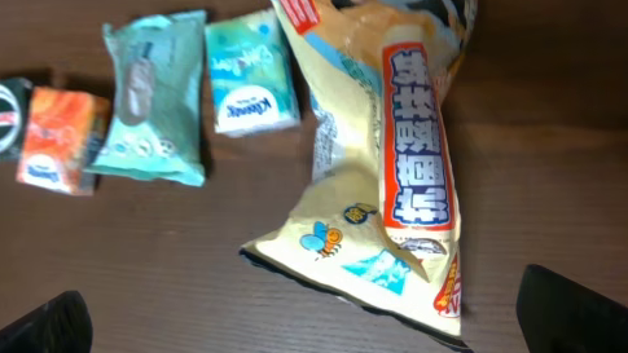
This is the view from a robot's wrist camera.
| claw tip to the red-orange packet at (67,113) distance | 26.6 cm |
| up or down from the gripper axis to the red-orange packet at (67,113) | down |
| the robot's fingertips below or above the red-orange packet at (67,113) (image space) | below |
